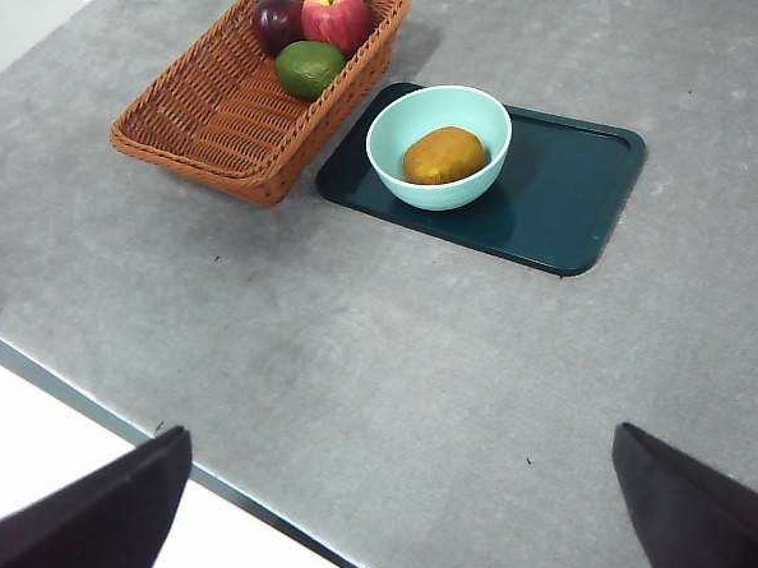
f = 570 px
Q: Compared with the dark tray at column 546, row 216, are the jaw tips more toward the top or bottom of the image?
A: bottom
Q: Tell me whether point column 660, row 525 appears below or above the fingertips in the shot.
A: below
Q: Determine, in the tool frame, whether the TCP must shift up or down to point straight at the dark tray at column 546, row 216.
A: down
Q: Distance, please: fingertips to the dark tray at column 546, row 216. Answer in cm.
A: around 39.2 centimeters
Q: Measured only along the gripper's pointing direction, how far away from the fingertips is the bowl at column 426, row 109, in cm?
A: around 43.8 centimeters
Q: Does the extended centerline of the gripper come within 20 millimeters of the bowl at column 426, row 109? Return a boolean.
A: false
